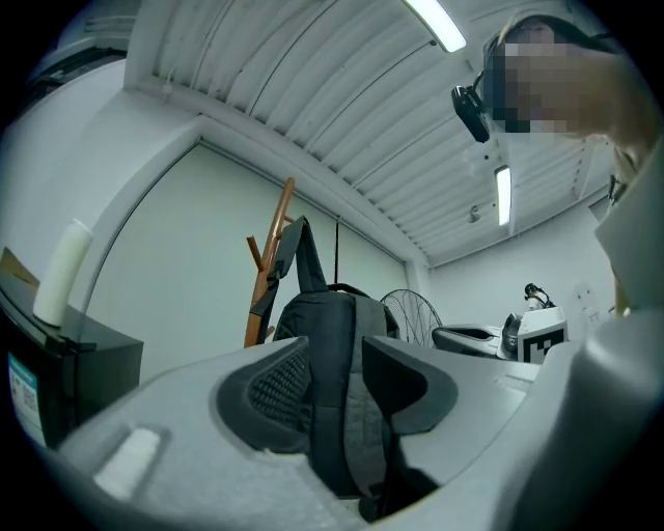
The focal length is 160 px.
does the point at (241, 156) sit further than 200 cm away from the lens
No.
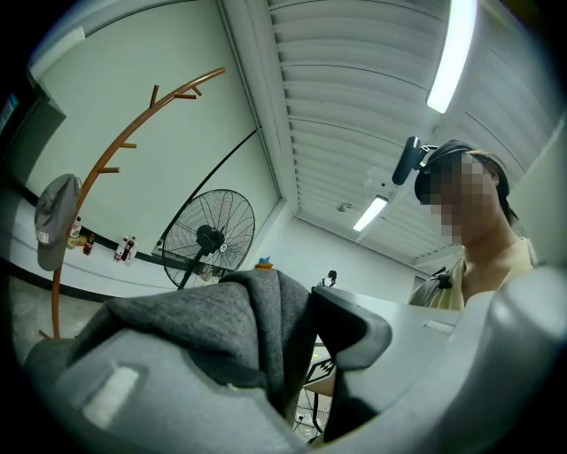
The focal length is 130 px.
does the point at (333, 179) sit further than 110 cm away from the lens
Yes.
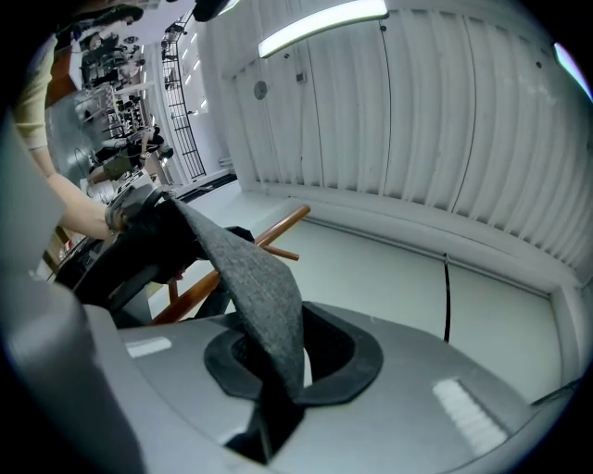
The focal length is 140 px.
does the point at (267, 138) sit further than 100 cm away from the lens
Yes.
